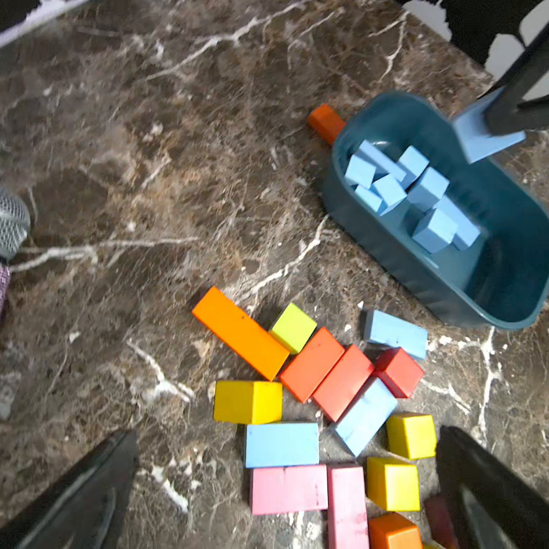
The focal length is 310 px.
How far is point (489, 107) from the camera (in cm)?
16.6
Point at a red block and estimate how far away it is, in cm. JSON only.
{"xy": [397, 368], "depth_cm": 27.2}
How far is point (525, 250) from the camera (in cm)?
34.4
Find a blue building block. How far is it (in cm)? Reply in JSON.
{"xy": [281, 444], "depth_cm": 24.4}
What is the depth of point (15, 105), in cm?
29.8
